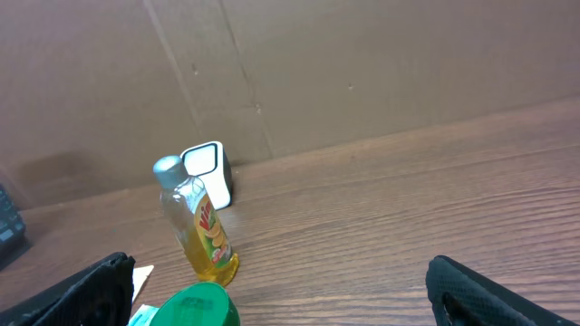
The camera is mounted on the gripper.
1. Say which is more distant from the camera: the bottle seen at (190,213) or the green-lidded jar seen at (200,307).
the bottle
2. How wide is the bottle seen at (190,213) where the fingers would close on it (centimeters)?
4.8 centimeters
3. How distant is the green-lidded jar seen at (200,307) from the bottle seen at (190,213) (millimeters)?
112 millimeters
